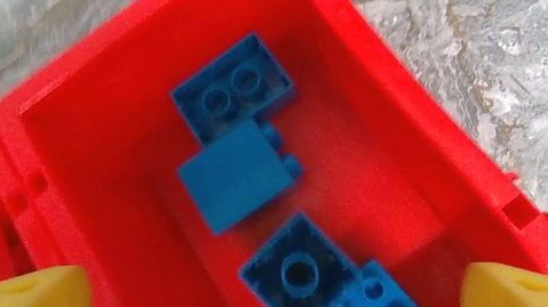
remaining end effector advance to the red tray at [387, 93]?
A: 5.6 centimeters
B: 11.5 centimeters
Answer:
A
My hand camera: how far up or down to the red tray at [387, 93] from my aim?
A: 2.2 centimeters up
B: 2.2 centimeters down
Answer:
A
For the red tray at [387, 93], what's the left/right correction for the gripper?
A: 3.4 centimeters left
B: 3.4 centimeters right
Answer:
B
